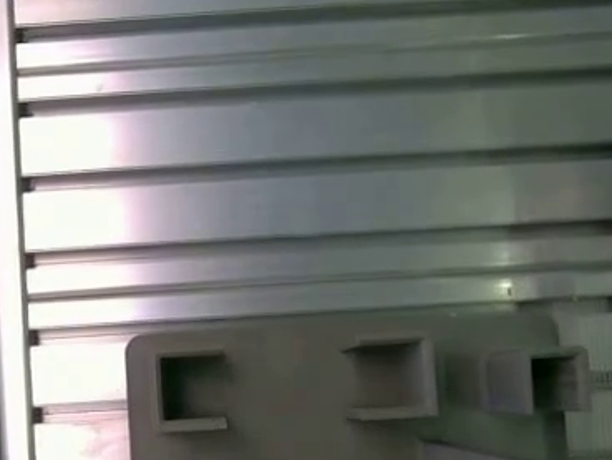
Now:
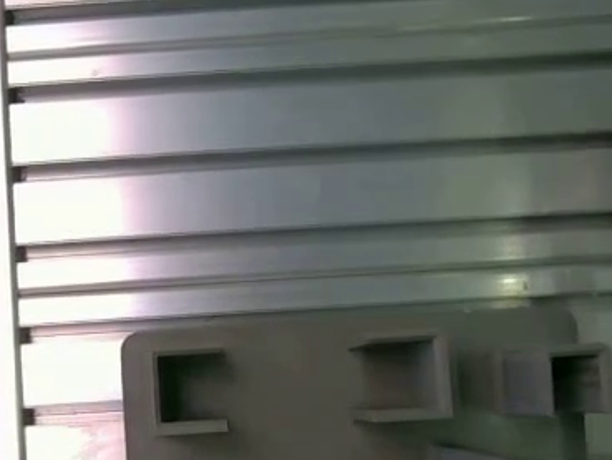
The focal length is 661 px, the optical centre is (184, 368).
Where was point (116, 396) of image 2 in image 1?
[121, 395]
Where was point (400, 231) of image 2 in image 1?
[390, 239]
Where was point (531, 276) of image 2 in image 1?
[516, 281]
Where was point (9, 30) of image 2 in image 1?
[18, 48]
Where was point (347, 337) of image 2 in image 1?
[340, 340]
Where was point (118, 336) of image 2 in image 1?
[123, 338]
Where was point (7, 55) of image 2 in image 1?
[17, 71]
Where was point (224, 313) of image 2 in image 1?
[223, 316]
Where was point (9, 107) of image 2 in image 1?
[19, 120]
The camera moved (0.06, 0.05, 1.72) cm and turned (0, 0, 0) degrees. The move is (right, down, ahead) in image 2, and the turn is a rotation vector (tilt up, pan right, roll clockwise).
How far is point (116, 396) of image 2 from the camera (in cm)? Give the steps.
In image 1: (121, 395)
Lens distortion: small
Corrected for the turn = (121, 395) rotated by (0, 0, 0) degrees = (121, 395)
Disparity in x = 121 - 116 = 5 px, too small to triangulate
Estimated depth: about 32.2 cm
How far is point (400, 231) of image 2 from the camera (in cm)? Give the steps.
In image 1: (390, 239)
Lens distortion: small
Corrected for the turn = (390, 239) rotated by (0, 0, 0) degrees = (390, 239)
Disparity in x = 390 - 400 = -10 px
Pixels from centre = 390 - 184 = 206 px
Depth = (focal length * move right - pixels from centre * move ahead) / disparity = (661 * 0.06 - 206 * 1.72) / (-10) = (39.66 - 354.32) / (-10) = -314.66 / (-10) = 31.5 cm
